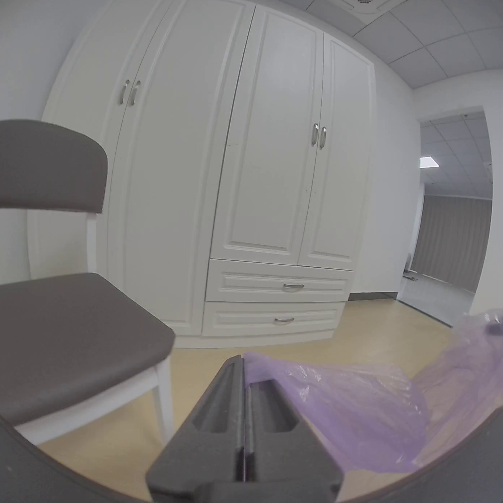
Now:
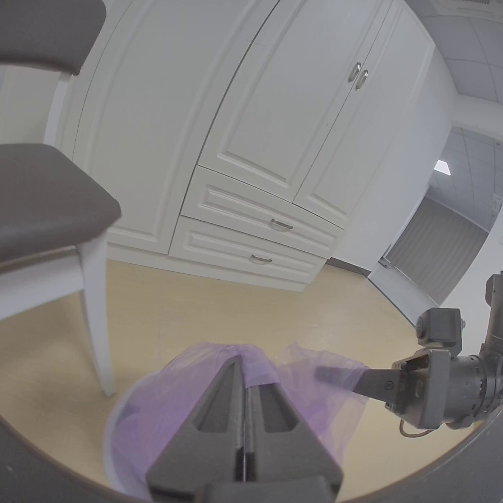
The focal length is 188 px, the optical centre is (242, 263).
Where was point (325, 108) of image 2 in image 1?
[300, 177]
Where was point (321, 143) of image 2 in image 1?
[306, 207]
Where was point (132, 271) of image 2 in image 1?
[173, 354]
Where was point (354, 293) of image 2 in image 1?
[385, 321]
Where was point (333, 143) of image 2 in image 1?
[316, 203]
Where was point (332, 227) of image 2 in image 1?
[340, 272]
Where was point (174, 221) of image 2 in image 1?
[201, 306]
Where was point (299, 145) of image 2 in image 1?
[288, 216]
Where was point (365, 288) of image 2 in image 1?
[396, 311]
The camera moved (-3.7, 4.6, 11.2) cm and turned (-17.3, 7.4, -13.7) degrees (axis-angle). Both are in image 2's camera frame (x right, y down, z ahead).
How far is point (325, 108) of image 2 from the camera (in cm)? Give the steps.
In image 1: (300, 177)
Lens distortion: too large to triangulate
Estimated depth ~ 52.3 cm
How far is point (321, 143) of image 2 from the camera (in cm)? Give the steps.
In image 1: (306, 207)
Lens distortion: too large to triangulate
Estimated depth ~ 60.5 cm
